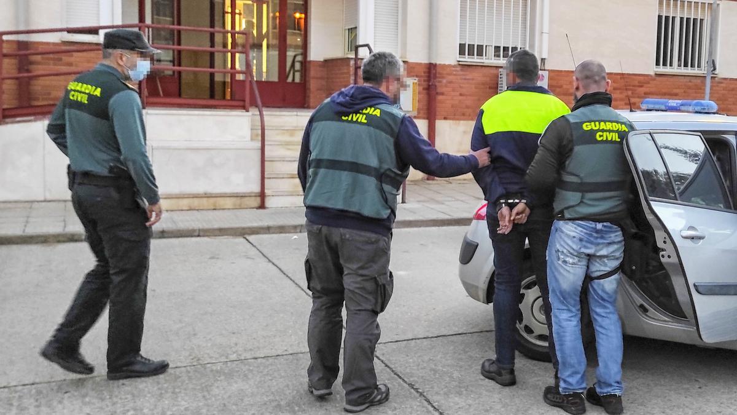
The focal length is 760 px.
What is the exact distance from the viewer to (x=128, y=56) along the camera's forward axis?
420 centimetres

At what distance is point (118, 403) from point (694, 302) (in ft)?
10.2

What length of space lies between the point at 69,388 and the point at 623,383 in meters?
3.16

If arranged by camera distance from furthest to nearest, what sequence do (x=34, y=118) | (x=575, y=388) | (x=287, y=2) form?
(x=287, y=2) > (x=34, y=118) > (x=575, y=388)

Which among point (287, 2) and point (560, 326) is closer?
point (560, 326)

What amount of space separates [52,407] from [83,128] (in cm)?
149

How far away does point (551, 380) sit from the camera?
4.44m

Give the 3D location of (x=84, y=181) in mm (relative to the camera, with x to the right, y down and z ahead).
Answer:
(-1575, -146, 4211)

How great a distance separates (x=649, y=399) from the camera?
4191 mm

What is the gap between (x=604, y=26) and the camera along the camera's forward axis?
15.8m

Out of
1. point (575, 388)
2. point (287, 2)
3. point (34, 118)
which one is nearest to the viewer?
point (575, 388)

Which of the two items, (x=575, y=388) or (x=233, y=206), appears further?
(x=233, y=206)

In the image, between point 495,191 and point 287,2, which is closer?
point 495,191

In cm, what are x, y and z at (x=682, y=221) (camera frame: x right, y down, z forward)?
(171, 7, 413)

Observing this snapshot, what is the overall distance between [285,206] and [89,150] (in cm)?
687

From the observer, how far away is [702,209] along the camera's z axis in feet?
13.8

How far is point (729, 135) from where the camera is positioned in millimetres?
4438

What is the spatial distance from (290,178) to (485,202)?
6.33 meters

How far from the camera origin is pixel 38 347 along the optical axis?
4957 millimetres

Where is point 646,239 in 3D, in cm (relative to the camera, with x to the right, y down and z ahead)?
(151, 17, 413)

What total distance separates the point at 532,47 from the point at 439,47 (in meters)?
2.07

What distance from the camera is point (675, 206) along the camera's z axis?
164 inches

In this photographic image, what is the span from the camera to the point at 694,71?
16.9 metres
